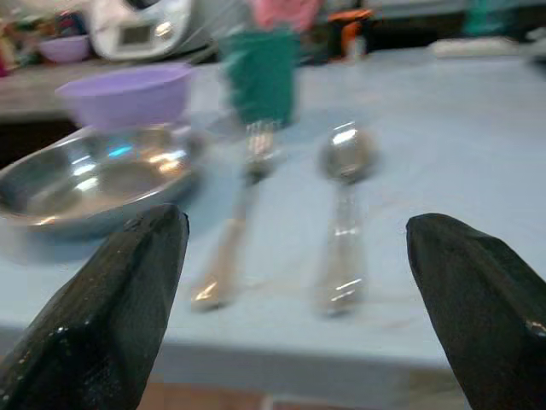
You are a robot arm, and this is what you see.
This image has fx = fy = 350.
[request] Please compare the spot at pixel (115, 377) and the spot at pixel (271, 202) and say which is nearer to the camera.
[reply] The spot at pixel (115, 377).
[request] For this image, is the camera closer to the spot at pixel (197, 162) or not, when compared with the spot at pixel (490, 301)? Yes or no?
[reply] No
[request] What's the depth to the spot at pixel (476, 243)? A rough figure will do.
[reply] About 7 centimeters.
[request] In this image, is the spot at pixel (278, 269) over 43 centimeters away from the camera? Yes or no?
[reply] No
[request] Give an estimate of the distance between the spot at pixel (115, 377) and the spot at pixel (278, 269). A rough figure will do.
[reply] Around 13 centimeters.
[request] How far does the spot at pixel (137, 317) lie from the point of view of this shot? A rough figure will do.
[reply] I'd estimate 7 centimeters.
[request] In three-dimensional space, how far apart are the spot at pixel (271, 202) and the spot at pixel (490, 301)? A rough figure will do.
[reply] Estimated: 19 centimeters.
